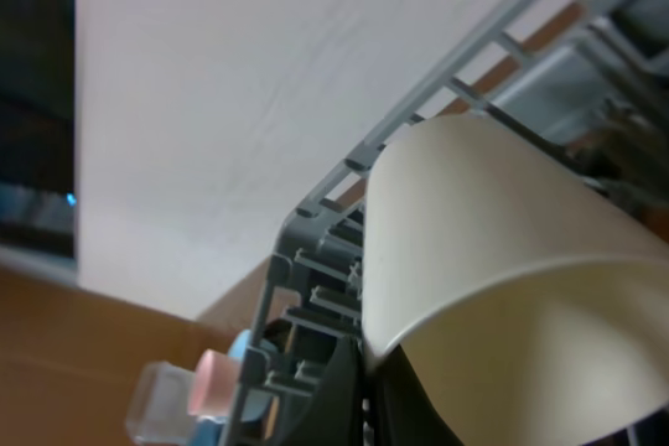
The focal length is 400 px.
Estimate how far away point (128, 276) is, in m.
1.052
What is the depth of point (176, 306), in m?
1.207
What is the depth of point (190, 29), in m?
0.400
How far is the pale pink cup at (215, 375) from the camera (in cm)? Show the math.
True size ≈ 7.2 cm
Opposite edges: (204, 415), (222, 354)
Size in the image = √((222 − 204)² + (415 − 354)²) = 64 px
Depth = focal length × true size / size in the image = 400 × 7.2 / 64 = 45.0 cm
